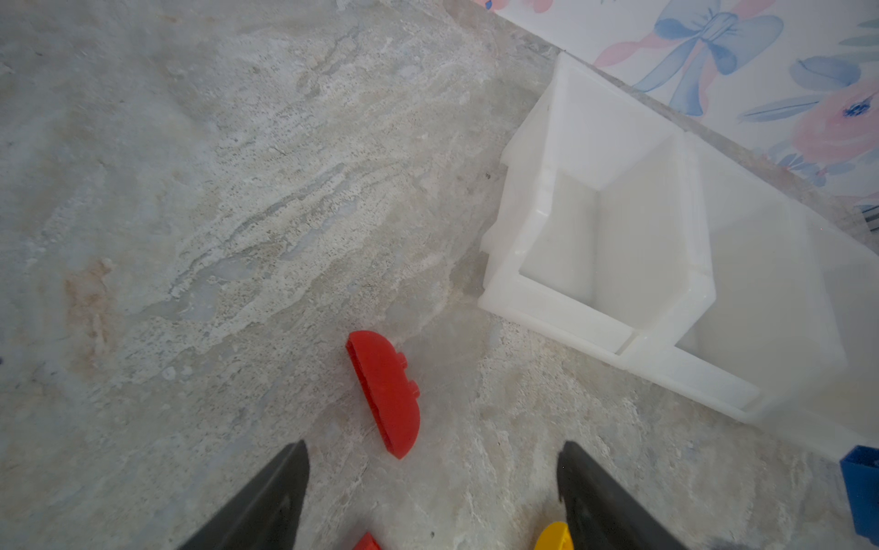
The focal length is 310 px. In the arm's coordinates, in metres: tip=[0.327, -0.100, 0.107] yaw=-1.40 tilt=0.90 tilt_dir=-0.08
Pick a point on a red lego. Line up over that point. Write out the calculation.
Red lego: at (385, 395)
Going straight down, the gripper lands at: (388, 446)
Error right in the picture ~ -0.003 m
Error up in the picture ~ 0.022 m
Picture right, in the arm's axes = (cos(yaw), sin(yaw)) = (cos(-1.40), sin(-1.40)) = (0.170, -0.985)
Picture up, in the arm's axes = (-sin(yaw), cos(yaw)) = (0.985, 0.170)
Move = error right * picture right + error up * picture up = -0.003 * (0.170, -0.985) + 0.022 * (0.985, 0.170) = (0.021, 0.007) m
Goal = tip + move = (0.327, -0.100) + (0.021, 0.007) = (0.348, -0.093) m
Length of the move = sqrt(0.021**2 + 0.007**2) = 0.022 m
Lined up before moving (within 0.02 m)? 0.022 >= 0.02, so no
